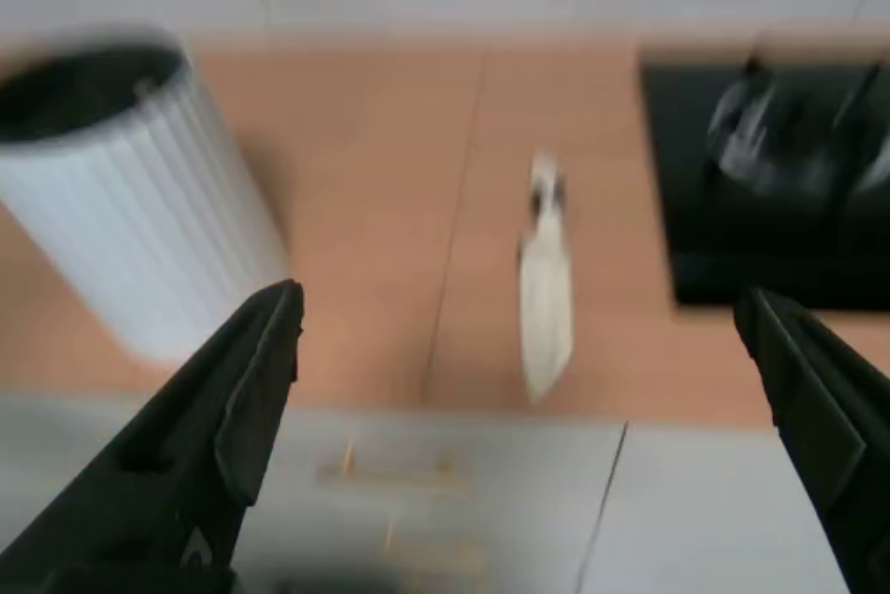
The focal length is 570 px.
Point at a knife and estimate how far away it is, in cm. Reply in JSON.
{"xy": [540, 279], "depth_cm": 47.6}
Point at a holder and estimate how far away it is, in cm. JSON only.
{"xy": [116, 193], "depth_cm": 33.0}
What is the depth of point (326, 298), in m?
0.492
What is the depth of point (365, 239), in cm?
53.6
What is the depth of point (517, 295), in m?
0.484
